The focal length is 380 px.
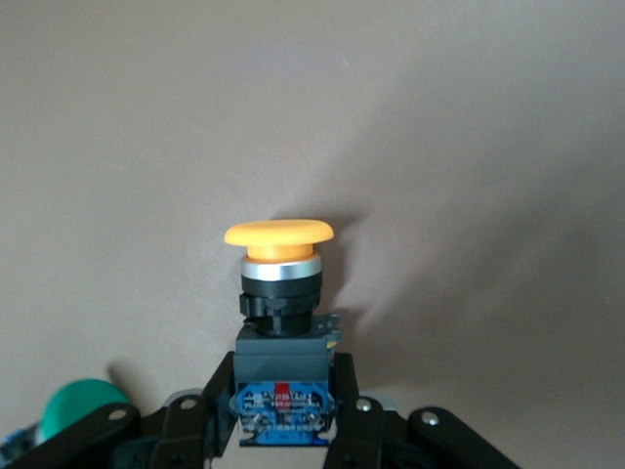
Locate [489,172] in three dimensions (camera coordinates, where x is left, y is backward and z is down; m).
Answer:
(-0.069, -0.149, -0.025)

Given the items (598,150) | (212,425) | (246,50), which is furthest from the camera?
(246,50)

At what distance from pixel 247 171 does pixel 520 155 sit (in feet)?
0.368

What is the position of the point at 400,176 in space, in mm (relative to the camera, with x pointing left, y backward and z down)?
(-35, -155, -24)

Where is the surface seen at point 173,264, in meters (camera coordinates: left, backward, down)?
(0.066, -0.175, 0.013)

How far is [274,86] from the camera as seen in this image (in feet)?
0.535

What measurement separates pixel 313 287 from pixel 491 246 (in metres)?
0.074

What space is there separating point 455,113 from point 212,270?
12.3cm

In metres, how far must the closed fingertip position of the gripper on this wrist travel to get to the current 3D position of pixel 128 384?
0.082

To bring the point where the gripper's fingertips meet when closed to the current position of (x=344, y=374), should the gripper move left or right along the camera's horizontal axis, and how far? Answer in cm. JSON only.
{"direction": "right", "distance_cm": 2.1}

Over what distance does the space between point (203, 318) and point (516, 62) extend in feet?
0.555

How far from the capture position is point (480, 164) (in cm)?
14.9

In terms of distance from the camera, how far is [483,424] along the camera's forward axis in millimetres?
153

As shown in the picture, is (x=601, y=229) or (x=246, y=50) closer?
(x=601, y=229)

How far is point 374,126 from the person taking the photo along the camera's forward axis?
15.6 centimetres

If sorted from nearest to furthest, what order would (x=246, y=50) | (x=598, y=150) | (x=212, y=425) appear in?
(x=212, y=425), (x=598, y=150), (x=246, y=50)

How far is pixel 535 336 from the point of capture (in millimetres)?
148

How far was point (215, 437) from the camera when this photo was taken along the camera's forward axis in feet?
0.393

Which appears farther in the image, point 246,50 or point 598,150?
point 246,50

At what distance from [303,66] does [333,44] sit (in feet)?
0.051

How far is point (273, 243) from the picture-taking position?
12.9cm

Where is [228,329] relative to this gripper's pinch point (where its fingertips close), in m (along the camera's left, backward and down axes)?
(0.029, -0.007, -0.017)

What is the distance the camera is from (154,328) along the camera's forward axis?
0.583ft

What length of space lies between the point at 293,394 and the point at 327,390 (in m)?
0.012

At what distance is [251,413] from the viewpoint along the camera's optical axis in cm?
12.9

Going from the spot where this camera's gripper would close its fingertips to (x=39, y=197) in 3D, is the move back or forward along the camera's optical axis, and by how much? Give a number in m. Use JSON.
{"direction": "forward", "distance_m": 0.022}
